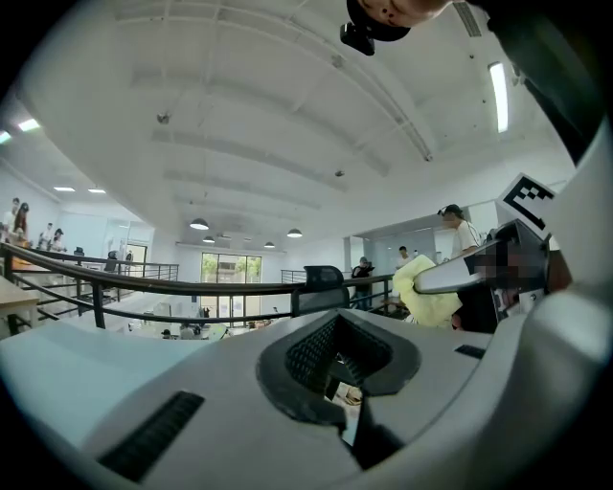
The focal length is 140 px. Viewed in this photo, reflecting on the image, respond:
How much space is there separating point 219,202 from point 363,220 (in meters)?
4.893

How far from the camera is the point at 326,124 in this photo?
236.0cm

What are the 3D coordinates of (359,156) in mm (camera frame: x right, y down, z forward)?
(1304, -1939, 2926)

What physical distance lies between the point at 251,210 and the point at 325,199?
2772 millimetres

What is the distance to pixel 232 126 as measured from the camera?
2263 mm

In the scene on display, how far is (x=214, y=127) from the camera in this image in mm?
2188

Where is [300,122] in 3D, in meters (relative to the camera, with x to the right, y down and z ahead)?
(-0.052, -2.117, 2.170)

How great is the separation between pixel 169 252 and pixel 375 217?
7.404 m

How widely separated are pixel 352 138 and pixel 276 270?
564.4cm

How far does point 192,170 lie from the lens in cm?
319.0

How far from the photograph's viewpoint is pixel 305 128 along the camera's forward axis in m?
2.447

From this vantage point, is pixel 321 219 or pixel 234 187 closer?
pixel 234 187

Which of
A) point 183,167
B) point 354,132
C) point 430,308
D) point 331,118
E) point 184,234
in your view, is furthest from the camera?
point 184,234

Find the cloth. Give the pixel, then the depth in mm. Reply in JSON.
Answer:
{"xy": [428, 308], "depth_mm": 122}

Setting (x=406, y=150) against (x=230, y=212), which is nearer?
(x=406, y=150)

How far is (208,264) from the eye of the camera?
5.373 metres

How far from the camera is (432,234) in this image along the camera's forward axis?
331.3cm

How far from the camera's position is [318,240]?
19.009 ft
